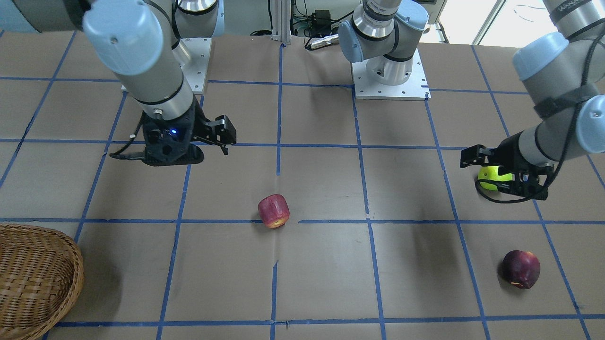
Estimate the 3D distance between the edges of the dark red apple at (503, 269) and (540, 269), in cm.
7.4
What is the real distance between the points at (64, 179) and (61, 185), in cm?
1.9
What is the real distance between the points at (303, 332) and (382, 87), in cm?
77.7
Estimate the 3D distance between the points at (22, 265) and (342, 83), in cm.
98.6
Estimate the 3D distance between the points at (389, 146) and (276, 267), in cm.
48.6
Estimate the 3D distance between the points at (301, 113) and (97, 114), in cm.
61.7
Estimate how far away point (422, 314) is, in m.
0.754
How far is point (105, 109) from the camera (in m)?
1.002
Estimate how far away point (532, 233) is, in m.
0.867
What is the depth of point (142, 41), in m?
0.355
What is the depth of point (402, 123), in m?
1.036
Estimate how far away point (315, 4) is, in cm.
235.4
